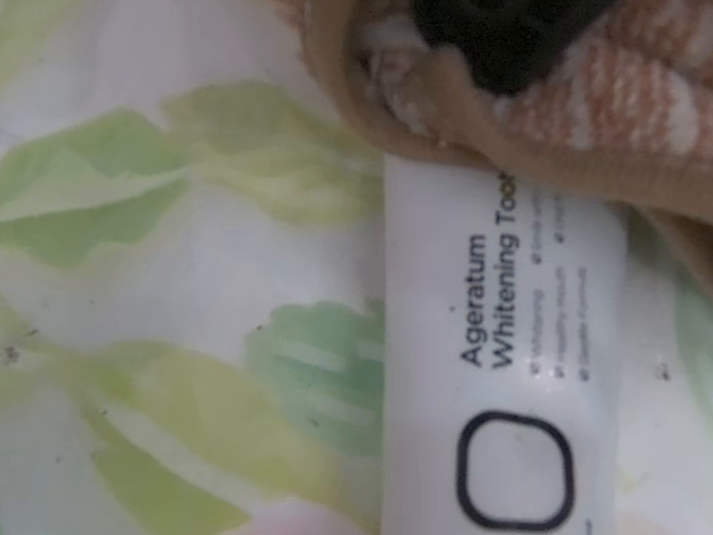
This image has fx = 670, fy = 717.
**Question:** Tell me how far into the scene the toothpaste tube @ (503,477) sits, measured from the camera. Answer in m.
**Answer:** 0.076 meters.

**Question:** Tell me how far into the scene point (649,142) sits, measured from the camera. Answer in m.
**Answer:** 0.076 meters.

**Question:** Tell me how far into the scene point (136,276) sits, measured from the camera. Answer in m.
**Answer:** 0.118 meters.

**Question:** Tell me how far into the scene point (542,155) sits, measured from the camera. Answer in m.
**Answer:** 0.081 meters.

